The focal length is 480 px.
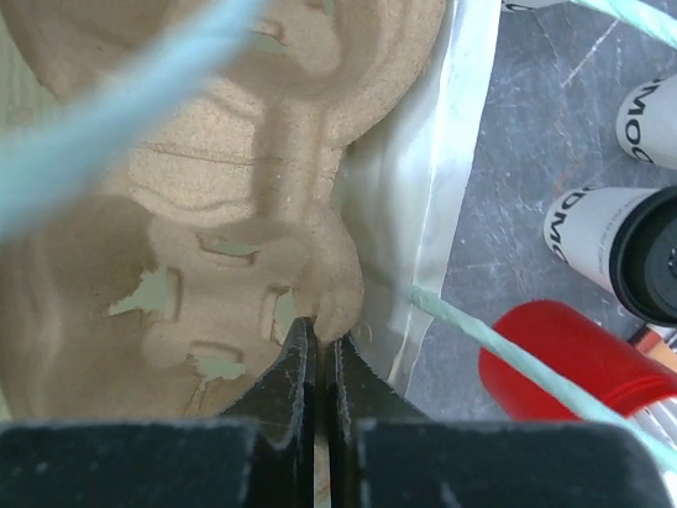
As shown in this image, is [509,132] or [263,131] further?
[509,132]

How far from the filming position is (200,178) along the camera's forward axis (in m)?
0.121

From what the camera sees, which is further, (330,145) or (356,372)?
(330,145)

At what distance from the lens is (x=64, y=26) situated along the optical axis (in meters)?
0.140

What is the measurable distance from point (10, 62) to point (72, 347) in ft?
0.276

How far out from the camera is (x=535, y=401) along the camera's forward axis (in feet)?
1.105

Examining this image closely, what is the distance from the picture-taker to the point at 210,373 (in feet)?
0.566

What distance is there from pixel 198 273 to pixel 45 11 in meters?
0.089

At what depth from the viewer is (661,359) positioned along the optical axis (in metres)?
0.446

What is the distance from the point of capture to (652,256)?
28.1cm

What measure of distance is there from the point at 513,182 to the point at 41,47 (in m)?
0.337

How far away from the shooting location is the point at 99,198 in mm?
136

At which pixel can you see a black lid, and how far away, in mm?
[660,254], 282 mm

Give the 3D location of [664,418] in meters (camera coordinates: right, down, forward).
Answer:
(0.175, 0.088, 0.258)

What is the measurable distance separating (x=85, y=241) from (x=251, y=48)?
0.079m

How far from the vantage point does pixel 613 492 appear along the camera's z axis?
0.103 ft

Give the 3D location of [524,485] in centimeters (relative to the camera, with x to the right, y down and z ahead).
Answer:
(1.2, 1.5, 3.2)

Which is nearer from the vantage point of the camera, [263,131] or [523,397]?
[263,131]
